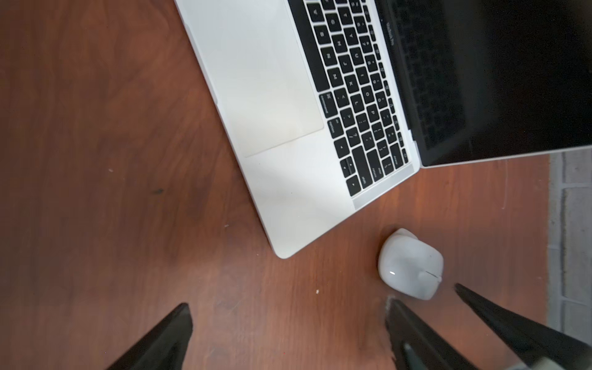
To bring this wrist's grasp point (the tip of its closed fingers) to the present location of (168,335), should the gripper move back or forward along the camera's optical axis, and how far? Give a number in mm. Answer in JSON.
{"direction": "back", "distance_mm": 20}

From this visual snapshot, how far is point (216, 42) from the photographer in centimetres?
15.5

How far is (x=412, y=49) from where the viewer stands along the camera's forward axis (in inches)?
8.89

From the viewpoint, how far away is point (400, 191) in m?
0.25

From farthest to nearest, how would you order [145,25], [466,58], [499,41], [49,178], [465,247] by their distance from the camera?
[465,247], [466,58], [499,41], [145,25], [49,178]

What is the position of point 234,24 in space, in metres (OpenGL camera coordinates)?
(-0.045, 0.121, -0.162)

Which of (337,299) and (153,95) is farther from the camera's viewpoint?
(337,299)

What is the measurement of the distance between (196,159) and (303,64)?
12.3cm

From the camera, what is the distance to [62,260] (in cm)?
12.0

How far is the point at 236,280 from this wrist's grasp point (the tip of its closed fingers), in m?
0.08

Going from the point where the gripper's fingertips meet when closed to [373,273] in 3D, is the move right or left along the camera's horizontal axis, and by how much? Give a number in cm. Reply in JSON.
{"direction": "right", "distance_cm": 9.0}

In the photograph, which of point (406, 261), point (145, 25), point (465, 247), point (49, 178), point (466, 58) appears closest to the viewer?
point (49, 178)

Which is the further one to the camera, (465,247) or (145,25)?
(465,247)

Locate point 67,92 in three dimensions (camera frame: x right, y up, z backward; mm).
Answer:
(-133, 54, -123)

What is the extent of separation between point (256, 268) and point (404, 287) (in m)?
0.17

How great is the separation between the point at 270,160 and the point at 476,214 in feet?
1.19

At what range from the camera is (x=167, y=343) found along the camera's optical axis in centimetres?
7.4

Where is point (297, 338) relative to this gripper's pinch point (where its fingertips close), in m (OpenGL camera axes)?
(0.004, -0.076, -0.091)

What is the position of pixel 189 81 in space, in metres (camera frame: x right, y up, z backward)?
(-0.075, 0.074, -0.152)

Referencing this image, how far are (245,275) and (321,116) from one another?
0.15 meters

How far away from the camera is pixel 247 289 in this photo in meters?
0.17

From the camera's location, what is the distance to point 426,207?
0.28 metres

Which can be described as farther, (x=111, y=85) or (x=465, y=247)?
(x=465, y=247)

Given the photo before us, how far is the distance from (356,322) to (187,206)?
7.82 inches

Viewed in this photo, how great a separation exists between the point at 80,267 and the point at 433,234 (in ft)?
1.17

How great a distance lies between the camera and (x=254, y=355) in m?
0.17

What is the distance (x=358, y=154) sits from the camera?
0.21m
